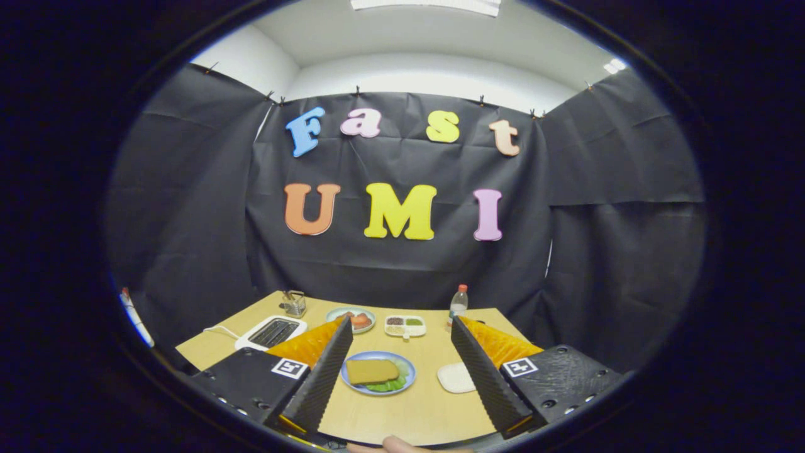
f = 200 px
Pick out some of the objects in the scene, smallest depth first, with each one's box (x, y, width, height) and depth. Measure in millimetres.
1. black electric grill: [249, 319, 50, 29], 341 mm
2. bread slice: [347, 360, 52, 25], 362 mm
3. metal utensil holder: [279, 291, 27, 27], 637 mm
4. plastic bottle: [447, 284, 22, 47], 651 mm
5. white dish: [384, 315, 42, 24], 654 mm
6. colorful foam letter: [286, 106, 39, 51], 956 mm
7. colorful foam letter: [285, 184, 55, 51], 961 mm
8. colorful foam letter: [340, 108, 42, 30], 981 mm
9. colorful foam letter: [489, 120, 31, 36], 996 mm
10. colorful foam letter: [426, 110, 34, 33], 1000 mm
11. colorful foam letter: [364, 183, 72, 57], 1011 mm
12. colorful foam letter: [473, 189, 29, 52], 1012 mm

